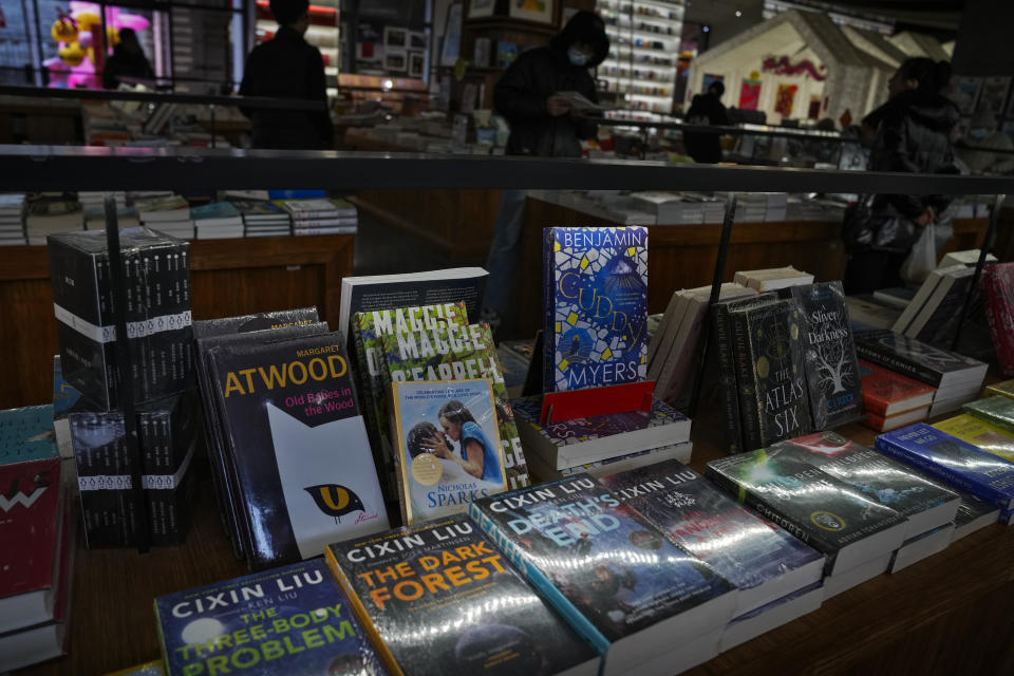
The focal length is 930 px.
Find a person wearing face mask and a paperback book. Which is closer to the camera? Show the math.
Person wearing face mask: pixel (540, 132), depth ≈ 352.3 cm
Paperback book: pixel (594, 306), depth ≈ 145.0 cm
Compare the depths: 145.0 < 352.3
Closer to the camera: paperback book
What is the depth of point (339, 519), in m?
1.180
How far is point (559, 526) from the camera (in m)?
1.173
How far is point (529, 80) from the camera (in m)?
3.474
